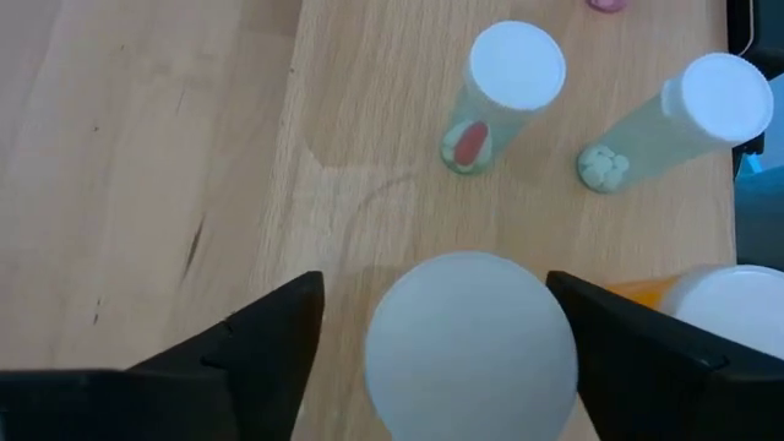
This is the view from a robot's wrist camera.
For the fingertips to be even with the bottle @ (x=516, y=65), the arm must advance 17 mm.
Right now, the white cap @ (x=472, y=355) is 35 mm from the gripper tips.
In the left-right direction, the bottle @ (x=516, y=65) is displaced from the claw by 22 mm right.
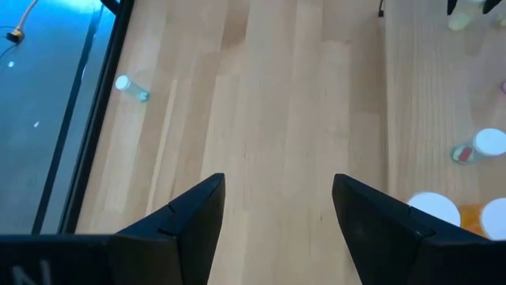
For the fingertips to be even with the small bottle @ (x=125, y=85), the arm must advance 363 mm.
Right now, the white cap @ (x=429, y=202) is 208 mm from the gripper tips.
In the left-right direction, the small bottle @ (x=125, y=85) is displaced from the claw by 242 mm left.
